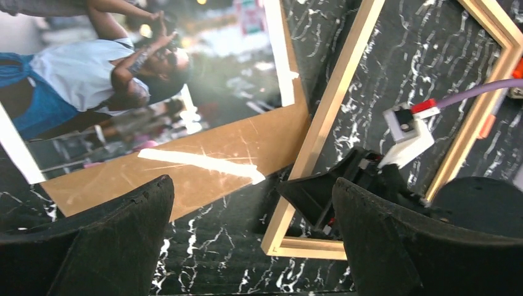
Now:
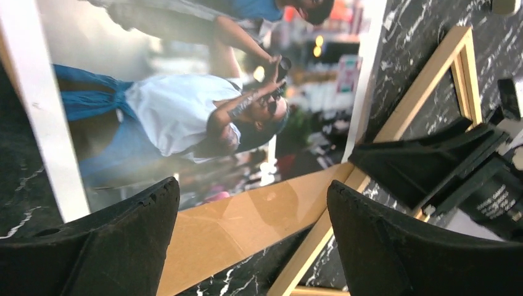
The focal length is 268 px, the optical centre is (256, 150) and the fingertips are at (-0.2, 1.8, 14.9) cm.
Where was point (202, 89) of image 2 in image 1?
[95, 52]
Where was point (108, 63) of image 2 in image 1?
[9, 42]
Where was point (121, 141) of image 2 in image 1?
[39, 102]
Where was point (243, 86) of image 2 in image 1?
[134, 43]
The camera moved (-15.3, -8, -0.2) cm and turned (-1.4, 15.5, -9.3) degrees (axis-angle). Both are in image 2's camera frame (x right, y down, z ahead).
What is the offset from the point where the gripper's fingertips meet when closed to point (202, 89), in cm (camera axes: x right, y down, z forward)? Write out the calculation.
In image 1: (95, 52)
Lens distortion: small
Corrected for the turn = (95, 52) rotated by (1.4, -15.5, 9.3) degrees = (-3, -17)
Shift in x = -3 - 202 = -205 px
Pixels from centre = -3 - 256 = -259 px
Depth = (focal length · move right - pixels from centre · move ahead) / shift = (268 · (-15.3) - (-259) · (-0.2)) / (-205) = (-4100.4 - 51.8) / (-205) = -4152.2 / (-205) = 20.3 cm
Right of the camera = (x - centre x) · depth / focal length = (202 - 256) · 20.3 / 268 = -4.1 cm
Down from the camera = (y - centre y) · depth / focal length = (89 - 150) · 20.3 / 268 = -4.6 cm
Offset = (right, down, depth) - fingertips = (-4.1, -4.6, 20.3) - (-0.2, 1.8, 14.9) = (-3.9, -6.4, 5.4) cm
Is that point where the fingertips would close? no
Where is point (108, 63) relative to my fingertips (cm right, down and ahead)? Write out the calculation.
In image 1: (9, 42)
Lens distortion: small
Corrected for the turn = (9, 42) rotated by (1.4, -15.5, 9.3) degrees = (-146, -70)
Shift in x = -146 - 108 = -254 px
Pixels from centre = -146 - 256 = -402 px
Depth = (focal length · move right - pixels from centre · move ahead) / shift = (268 · (-15.3) - (-402) · (-0.2)) / (-254) = (-4100.4 - 80.4) / (-254) = -4180.8 / (-254) = 16.5 cm
Right of the camera ≈ -9.2 cm
Down from the camera ≈ -5.5 cm
Offset = (right, down, depth) - fingertips = (-9.2, -5.5, 16.5) - (-0.2, 1.8, 14.9) = (-9.0, -7.3, 1.6) cm
Is that point where the fingertips would close? no
